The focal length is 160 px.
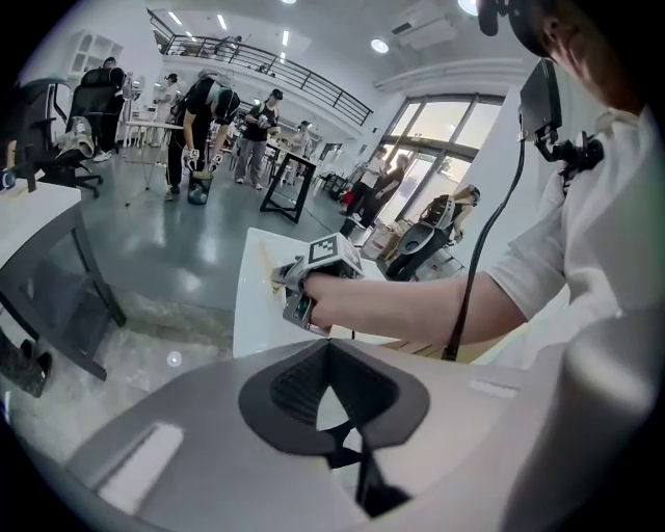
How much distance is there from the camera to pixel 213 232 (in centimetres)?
105.0

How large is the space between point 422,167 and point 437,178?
529mm

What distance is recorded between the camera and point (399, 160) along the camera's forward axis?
246.2 centimetres

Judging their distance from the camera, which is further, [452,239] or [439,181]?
[439,181]

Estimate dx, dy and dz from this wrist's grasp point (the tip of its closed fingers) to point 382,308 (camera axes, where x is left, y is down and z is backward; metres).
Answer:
(-0.055, 0.001, -0.073)

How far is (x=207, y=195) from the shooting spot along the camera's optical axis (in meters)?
1.212

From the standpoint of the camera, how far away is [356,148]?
4.470 m

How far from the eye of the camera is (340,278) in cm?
22.4

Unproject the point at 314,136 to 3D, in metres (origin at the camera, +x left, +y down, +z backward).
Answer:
(0.614, -4.625, -4.794)

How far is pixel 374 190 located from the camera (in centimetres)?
296.8

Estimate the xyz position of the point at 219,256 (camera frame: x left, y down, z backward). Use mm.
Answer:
(752, -49, -932)

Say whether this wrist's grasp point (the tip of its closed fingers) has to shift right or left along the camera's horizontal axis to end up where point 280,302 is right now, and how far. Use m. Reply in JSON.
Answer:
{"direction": "left", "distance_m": 0.121}

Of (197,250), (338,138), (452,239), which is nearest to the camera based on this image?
(197,250)

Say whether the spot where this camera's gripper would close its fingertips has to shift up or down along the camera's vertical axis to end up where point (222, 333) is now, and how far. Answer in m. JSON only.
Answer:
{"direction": "down", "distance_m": 0.340}

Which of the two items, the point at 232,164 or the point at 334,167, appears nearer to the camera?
the point at 232,164

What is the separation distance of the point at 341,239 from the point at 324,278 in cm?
7.2

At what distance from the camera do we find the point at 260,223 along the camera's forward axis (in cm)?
147.2

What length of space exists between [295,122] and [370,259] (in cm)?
511.6

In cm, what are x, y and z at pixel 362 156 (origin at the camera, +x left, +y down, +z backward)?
(-98.1, -340.4, -437.8)

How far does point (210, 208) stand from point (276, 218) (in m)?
0.718

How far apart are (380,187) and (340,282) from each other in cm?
309.4

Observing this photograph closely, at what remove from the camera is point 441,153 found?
247.7 centimetres

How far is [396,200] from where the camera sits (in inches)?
132.34

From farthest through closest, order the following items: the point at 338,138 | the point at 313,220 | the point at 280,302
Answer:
the point at 338,138 > the point at 313,220 > the point at 280,302

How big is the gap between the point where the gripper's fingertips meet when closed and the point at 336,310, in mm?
94

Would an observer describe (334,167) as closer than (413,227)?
No

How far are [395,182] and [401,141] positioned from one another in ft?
7.205
